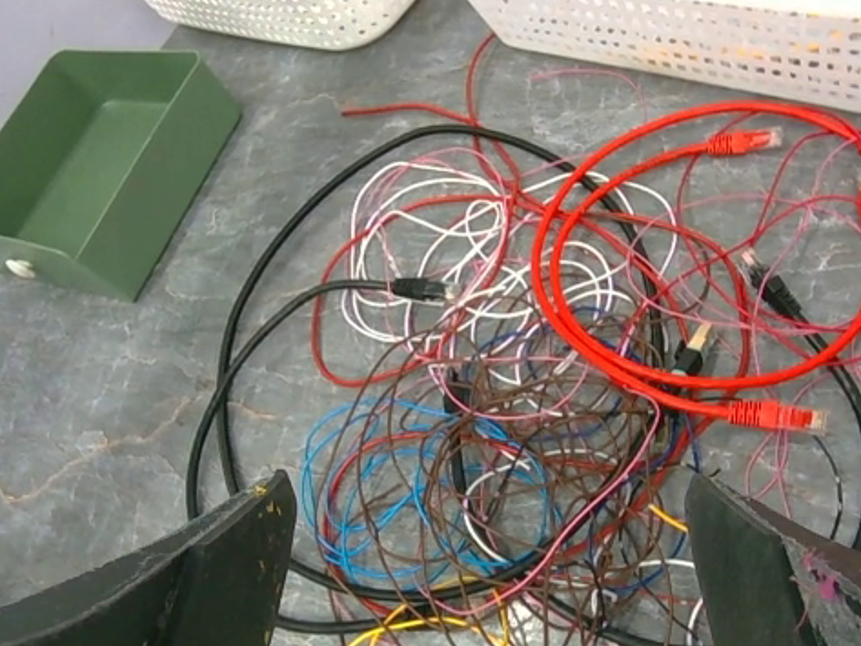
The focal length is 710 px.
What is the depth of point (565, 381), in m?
0.40
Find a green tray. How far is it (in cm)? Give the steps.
Pixel: (84, 186)
Endpoints: (22, 275), (157, 51)
Apparent size = sqrt((157 - 22)^2 + (275 - 51)^2) = 262 px
Actual size: about 21.2 cm
Distance from the camera = focal length * actual size / apparent size = 710 * 21.2 / 262 = 57.5 cm
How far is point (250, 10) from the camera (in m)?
0.57
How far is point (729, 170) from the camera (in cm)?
43.1
